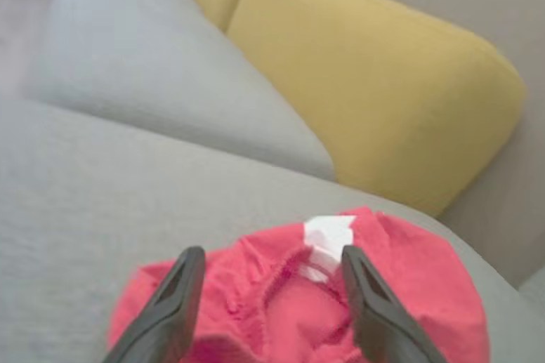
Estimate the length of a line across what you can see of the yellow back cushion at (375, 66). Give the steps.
Physical span ≈ 40.7 cm
Endpoints: (335, 170), (400, 4)
Span in pixels = √((400 − 335)² + (170 − 4)²) = 178 px
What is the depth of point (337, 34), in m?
0.859
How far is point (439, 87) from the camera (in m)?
0.646
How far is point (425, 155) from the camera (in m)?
0.714
